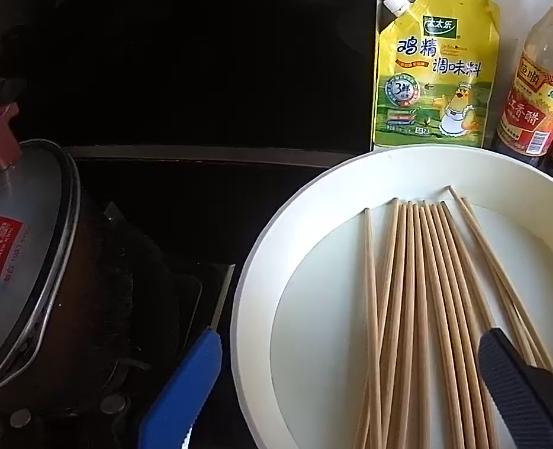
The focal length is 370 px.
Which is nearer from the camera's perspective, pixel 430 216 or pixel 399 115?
pixel 430 216

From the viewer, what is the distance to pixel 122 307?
23.6cm

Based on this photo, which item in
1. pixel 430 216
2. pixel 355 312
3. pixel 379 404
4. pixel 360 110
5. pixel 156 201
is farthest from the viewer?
pixel 156 201

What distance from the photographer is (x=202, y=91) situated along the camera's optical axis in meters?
0.356

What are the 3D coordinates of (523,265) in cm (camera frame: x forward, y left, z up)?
(25.1, -20.3, -3.4)

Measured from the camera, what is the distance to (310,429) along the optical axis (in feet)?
0.699

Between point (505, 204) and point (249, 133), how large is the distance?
268 millimetres

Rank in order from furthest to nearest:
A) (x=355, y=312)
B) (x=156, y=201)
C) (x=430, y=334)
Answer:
(x=156, y=201) → (x=355, y=312) → (x=430, y=334)

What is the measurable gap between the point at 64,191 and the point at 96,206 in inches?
2.10

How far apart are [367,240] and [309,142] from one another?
5.40 inches

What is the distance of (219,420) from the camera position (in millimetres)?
247

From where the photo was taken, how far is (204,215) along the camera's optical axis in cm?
36.7

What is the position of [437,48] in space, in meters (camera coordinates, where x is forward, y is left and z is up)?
(0.309, -0.154, 0.181)

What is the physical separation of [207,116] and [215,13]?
0.122 m

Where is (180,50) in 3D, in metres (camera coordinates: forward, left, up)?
(0.318, 0.100, 0.167)

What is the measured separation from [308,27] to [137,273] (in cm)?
24.1

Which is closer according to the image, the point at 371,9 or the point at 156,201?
the point at 371,9

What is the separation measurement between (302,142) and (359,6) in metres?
0.161

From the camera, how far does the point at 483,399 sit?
0.196 meters

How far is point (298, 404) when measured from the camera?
0.224 metres

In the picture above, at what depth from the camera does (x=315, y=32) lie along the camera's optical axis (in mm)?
273

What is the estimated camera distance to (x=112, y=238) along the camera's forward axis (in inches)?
10.11

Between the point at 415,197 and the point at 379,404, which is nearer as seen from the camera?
the point at 379,404
